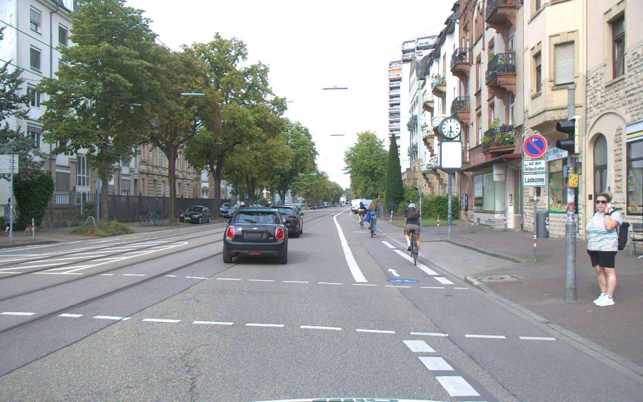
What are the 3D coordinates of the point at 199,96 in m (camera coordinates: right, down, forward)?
(-8.72, -6.63, 37.10)

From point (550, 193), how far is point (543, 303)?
1592 cm

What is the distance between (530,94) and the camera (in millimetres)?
26210

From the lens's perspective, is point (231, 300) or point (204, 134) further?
point (204, 134)

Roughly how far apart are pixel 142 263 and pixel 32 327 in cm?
727

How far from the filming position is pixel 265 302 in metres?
8.64

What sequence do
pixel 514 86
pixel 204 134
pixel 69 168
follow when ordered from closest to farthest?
pixel 514 86 → pixel 69 168 → pixel 204 134

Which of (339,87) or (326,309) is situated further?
(339,87)

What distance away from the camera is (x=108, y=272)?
11.9 meters

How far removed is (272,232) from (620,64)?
1303cm

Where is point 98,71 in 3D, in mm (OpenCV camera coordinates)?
(-11981, -6307, 28452)

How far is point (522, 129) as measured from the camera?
27225 mm

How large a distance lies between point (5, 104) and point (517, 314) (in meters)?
26.4

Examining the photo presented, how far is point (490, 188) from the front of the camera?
33.7m

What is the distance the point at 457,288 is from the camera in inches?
413

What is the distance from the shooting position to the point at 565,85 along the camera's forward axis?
66.2 ft

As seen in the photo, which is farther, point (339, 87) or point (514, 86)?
point (339, 87)

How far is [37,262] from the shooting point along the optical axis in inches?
559

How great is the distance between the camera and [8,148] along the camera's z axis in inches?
976

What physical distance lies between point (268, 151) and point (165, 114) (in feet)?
99.9

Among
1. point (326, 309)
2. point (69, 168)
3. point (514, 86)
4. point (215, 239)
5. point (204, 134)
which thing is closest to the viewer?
point (326, 309)

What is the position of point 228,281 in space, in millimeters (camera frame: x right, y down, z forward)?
(-1958, 1600, 10812)

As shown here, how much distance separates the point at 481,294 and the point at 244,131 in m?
39.3
